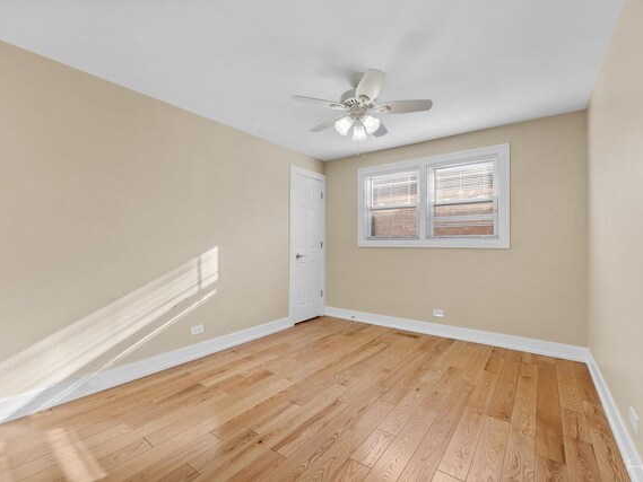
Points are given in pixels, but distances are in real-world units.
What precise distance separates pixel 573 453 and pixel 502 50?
2.67 metres

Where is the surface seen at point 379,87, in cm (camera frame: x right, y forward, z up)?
(43, 221, 115)

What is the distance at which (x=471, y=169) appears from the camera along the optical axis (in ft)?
12.4

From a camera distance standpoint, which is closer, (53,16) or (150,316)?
(53,16)

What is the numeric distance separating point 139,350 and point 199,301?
697mm

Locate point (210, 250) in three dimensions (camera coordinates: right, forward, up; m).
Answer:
(-1.26, 3.39, -0.10)

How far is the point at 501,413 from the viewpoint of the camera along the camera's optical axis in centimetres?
214

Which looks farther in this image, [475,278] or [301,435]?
[475,278]

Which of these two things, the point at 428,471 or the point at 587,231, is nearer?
the point at 428,471

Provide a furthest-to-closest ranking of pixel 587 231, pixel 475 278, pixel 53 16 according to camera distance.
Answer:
pixel 475 278, pixel 587 231, pixel 53 16

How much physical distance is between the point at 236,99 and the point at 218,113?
0.44m

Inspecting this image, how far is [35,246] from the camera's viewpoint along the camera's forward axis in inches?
87.1

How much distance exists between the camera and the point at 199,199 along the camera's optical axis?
10.8ft

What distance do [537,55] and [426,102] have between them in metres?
0.90

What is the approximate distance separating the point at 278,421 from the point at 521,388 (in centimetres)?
204

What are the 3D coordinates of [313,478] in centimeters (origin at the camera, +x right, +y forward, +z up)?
(-4, 157, -126)

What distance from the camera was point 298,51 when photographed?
216 centimetres

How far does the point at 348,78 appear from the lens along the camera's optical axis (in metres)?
2.47

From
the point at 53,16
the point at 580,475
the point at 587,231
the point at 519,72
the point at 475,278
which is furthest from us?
the point at 475,278

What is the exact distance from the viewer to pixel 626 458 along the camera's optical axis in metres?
1.63

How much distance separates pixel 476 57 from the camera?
7.24ft

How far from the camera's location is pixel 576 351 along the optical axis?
3.07m

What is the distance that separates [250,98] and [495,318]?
370 cm
